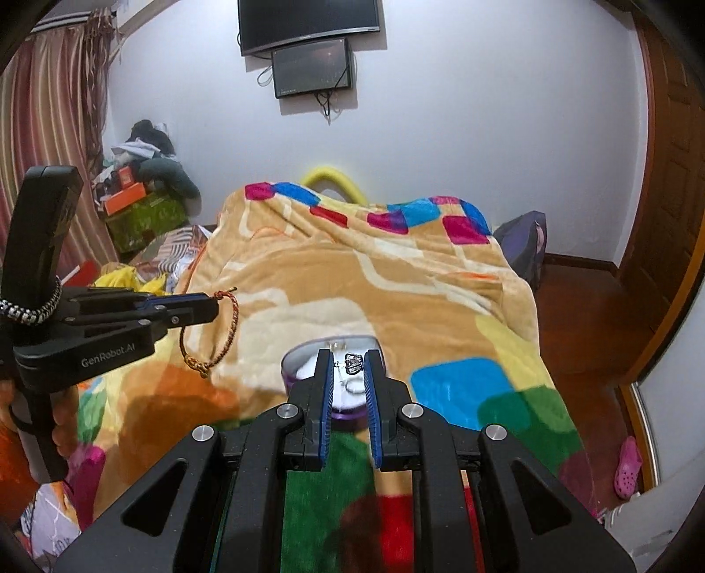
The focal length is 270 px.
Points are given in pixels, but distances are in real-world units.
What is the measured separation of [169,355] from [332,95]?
137.6cm

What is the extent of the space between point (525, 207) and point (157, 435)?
1.722 m

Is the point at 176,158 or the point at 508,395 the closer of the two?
the point at 508,395

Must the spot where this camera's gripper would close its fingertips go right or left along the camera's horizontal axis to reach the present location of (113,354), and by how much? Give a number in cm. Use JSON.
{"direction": "left", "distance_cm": 10.2}

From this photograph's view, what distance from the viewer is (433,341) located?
0.952 feet

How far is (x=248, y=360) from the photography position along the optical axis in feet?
0.966

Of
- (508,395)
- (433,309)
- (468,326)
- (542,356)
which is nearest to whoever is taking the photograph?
(508,395)

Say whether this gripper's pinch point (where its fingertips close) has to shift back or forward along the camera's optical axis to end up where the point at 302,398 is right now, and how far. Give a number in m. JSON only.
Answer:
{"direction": "back", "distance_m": 0.044}

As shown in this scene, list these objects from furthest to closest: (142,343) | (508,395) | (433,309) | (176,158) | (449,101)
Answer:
(176,158)
(449,101)
(433,309)
(508,395)
(142,343)

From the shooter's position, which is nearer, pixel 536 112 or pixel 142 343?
pixel 142 343

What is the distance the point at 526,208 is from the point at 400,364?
149.2 centimetres

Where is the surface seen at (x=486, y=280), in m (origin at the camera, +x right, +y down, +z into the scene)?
(0.257, -0.020, 0.443)

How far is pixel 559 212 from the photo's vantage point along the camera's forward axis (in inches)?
47.03

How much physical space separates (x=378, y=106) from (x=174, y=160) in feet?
4.228

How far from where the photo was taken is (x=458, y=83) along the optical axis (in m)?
0.950

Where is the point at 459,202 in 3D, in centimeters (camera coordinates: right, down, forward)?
(32.7, -25.2, 69.0)

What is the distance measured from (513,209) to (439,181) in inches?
18.72

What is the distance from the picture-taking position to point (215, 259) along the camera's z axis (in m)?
0.600

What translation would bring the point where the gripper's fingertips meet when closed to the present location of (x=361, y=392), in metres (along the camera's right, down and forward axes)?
(0.014, 0.051, 0.097)

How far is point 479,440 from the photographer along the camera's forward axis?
0.061m

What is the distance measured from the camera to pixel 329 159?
1333 mm

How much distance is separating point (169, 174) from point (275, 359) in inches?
64.64

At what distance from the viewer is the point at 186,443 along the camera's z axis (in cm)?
5.5

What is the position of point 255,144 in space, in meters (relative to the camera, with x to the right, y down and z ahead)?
(-0.498, -0.839, 1.331)

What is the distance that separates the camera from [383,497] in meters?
0.157

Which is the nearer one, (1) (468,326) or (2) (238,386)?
(2) (238,386)

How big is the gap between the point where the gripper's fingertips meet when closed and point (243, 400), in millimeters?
169
